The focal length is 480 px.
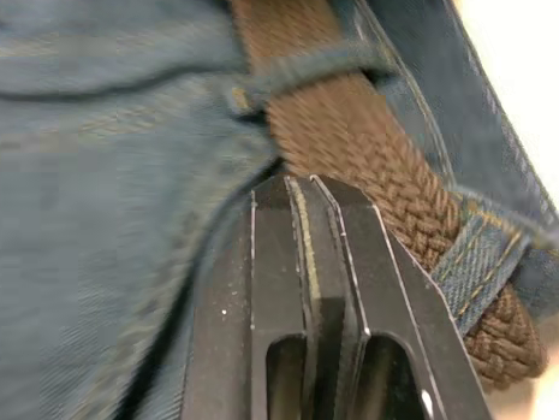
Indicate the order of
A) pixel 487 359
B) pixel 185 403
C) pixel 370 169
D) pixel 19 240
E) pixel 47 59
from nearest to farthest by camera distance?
1. pixel 185 403
2. pixel 487 359
3. pixel 370 169
4. pixel 19 240
5. pixel 47 59

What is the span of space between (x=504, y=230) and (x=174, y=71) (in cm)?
12.5

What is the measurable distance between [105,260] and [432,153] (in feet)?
0.326

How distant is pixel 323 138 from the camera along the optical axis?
0.133m

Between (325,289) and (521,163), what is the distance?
0.323ft

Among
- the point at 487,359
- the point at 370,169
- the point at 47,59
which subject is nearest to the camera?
the point at 487,359

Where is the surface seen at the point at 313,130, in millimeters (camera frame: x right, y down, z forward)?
(9, -23, 137)

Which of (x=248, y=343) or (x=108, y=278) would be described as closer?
(x=248, y=343)

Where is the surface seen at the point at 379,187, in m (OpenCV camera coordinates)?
(0.023, -0.005, 0.110)

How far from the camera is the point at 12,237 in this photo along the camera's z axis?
0.472 feet

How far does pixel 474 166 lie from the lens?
0.139 m

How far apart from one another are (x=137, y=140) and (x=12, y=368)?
7.7 centimetres

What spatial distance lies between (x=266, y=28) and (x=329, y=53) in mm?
28

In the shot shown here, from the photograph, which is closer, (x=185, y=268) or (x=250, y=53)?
(x=185, y=268)

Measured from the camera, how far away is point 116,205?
0.476 feet

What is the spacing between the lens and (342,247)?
0.068 meters

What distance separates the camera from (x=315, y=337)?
0.202 feet

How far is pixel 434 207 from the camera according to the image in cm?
10.1

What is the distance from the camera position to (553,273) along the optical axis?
9.2 centimetres

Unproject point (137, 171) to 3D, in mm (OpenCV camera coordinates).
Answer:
(-46, -13, 151)

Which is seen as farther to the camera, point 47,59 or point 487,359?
point 47,59

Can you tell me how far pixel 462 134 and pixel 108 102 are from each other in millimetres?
122

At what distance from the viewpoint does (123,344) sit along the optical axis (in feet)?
0.381
